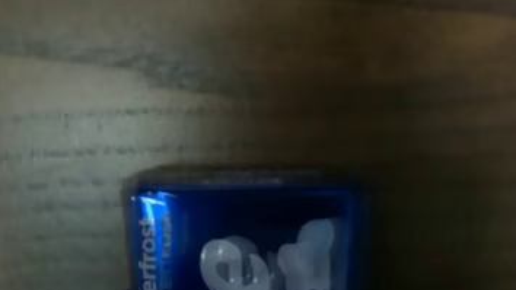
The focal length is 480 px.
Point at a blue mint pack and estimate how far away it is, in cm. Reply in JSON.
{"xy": [247, 236], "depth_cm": 7.1}
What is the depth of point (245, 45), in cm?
9.4
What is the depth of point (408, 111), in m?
0.094
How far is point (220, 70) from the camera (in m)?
0.094
